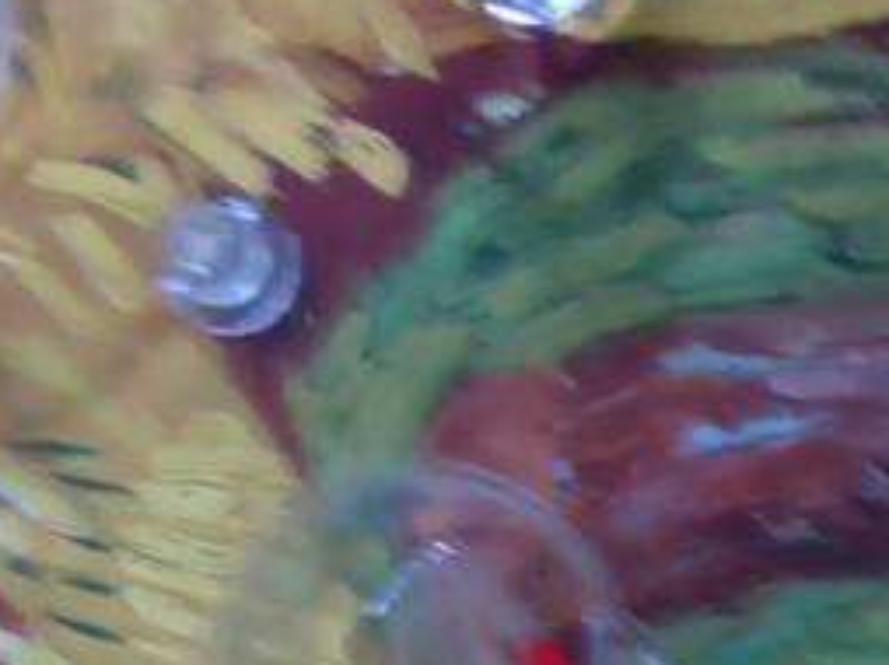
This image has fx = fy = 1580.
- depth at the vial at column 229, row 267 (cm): 43.3
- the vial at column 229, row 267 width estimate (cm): 4.0
